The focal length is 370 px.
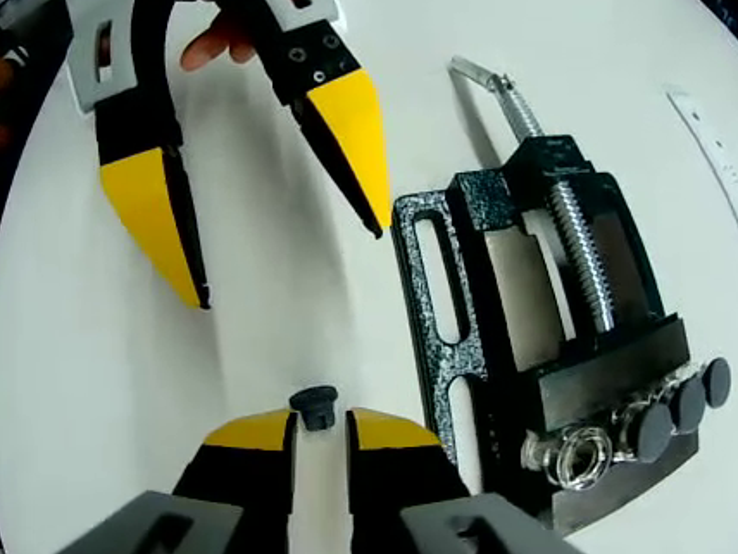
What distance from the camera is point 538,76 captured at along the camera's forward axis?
8.17 inches

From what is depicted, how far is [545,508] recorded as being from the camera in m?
0.099

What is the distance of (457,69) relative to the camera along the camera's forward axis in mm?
197

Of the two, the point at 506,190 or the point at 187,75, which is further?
the point at 187,75

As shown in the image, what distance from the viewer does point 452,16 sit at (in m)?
0.229

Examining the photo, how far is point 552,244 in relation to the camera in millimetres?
150

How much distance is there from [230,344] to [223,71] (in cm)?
18.4

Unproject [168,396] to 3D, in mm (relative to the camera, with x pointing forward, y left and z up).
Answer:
(141, 88, -56)

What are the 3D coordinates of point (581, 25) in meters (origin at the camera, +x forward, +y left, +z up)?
(0.239, -0.214, 0.224)

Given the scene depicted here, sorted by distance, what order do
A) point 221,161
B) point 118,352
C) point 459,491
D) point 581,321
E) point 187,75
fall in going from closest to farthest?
point 459,491, point 581,321, point 118,352, point 221,161, point 187,75

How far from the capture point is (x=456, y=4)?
237 millimetres

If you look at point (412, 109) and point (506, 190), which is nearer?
point (506, 190)

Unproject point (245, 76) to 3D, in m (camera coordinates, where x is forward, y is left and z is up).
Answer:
(0.204, 0.079, 0.131)

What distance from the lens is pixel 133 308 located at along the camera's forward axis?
15.3cm

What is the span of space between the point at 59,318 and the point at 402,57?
0.268 meters

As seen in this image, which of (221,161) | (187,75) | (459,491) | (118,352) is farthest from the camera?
(187,75)

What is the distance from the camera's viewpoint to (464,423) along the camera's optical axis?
0.460 ft

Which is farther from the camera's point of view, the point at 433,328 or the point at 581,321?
the point at 433,328

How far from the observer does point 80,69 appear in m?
0.077

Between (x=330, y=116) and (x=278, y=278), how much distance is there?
83 mm

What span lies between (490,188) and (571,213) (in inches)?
1.50

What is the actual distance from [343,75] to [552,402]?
12.3 cm
